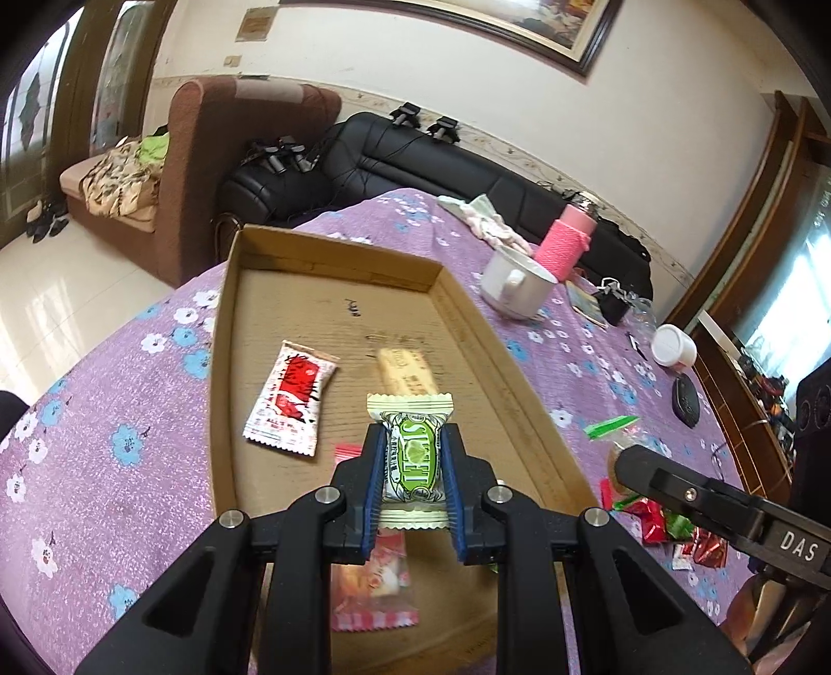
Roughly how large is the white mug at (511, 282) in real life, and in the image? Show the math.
Real size ≈ 8.1 cm
Endpoints: (485, 266), (543, 302)
Size in the image = √((543 - 485)² + (302 - 266)²) = 68 px
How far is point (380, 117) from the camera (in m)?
1.33
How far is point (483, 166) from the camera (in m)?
1.32
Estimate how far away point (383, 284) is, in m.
0.32
